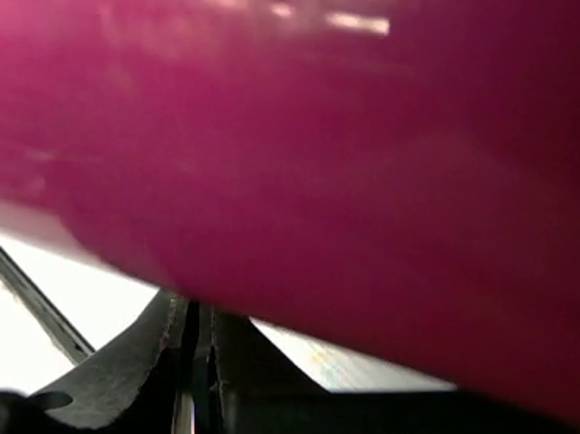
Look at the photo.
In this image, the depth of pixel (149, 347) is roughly 91 millimetres.
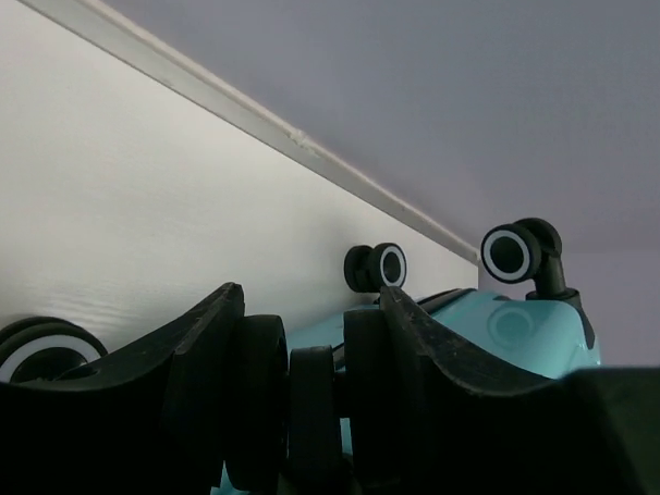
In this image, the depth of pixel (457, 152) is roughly 451 millimetres.
